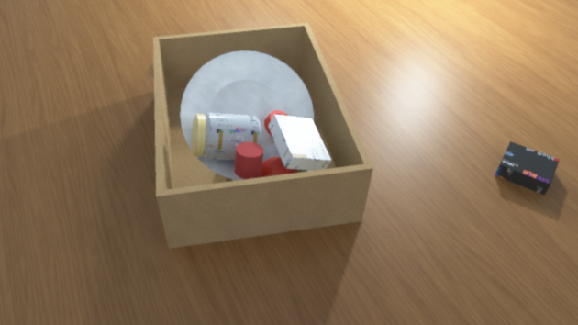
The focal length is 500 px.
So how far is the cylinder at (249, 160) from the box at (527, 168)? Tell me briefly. Roughly 469 millimetres.
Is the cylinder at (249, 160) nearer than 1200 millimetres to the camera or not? yes
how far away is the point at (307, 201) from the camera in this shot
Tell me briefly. The point at (307, 201) sits about 727 millimetres away.
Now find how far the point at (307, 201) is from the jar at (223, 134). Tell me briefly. Somewhere around 164 millimetres.
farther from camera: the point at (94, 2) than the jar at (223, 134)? yes
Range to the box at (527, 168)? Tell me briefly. It's roughly 842 millimetres from the lens.
